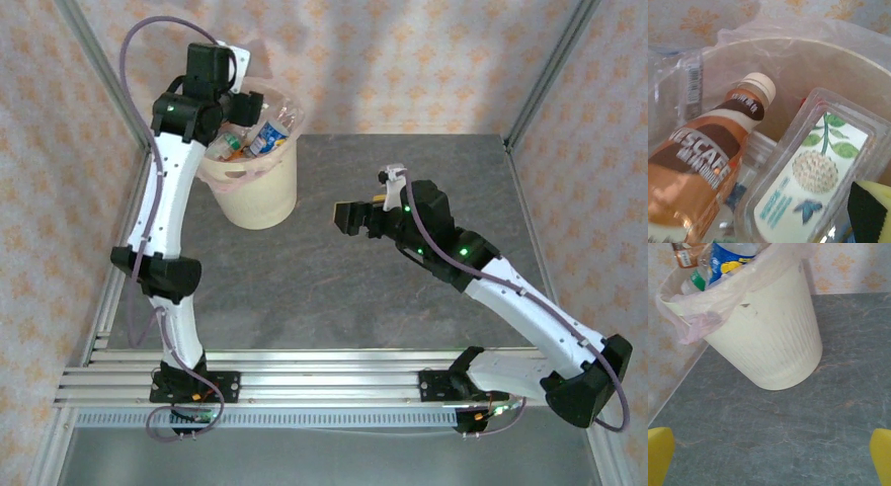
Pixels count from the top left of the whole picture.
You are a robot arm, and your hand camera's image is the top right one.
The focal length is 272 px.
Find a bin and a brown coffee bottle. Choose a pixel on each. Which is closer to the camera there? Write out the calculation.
Bin: pixel (850, 78), depth ≈ 22.9 cm
Brown coffee bottle: pixel (697, 167), depth ≈ 15.5 cm
Comparison: 15.5 < 22.9
Closer: brown coffee bottle
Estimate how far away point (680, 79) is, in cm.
21.1
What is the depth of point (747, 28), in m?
0.24
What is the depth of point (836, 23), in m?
0.21
